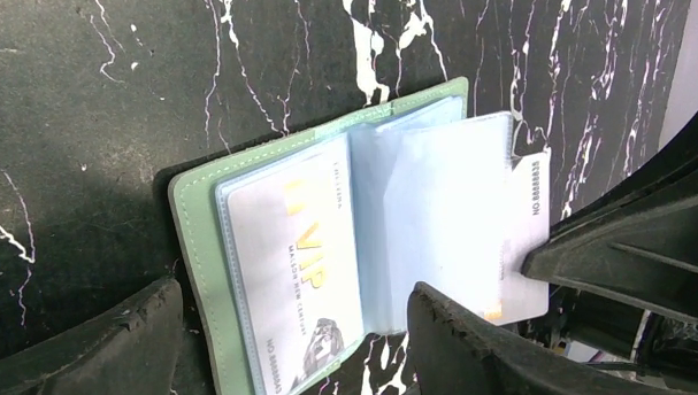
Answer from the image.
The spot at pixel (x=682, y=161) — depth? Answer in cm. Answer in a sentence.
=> Relative to the camera, the spot at pixel (x=682, y=161) sits at a depth of 22.4 centimetres.
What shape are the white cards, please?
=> They are rectangular.
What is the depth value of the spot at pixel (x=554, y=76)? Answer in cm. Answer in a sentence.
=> The distance between the lens and the spot at pixel (x=554, y=76) is 33.7 centimetres.
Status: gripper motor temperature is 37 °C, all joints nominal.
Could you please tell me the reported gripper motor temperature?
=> 37 °C
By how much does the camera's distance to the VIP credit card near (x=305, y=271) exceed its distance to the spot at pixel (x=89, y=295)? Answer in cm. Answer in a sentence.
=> The depth gap between the spot at pixel (x=89, y=295) and the farther VIP credit card near (x=305, y=271) is 5.2 centimetres.
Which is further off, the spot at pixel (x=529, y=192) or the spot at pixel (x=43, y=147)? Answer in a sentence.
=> In terms of distance to the camera, between the spot at pixel (x=529, y=192) and the spot at pixel (x=43, y=147) the larger belongs to the spot at pixel (x=529, y=192).
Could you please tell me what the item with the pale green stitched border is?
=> It is a card holder.
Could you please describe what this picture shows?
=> An open card holder with clear plastic sleeves lies on a dark, marble-patterned surface, with white cards in its sleeves and black gripper fingers close by.
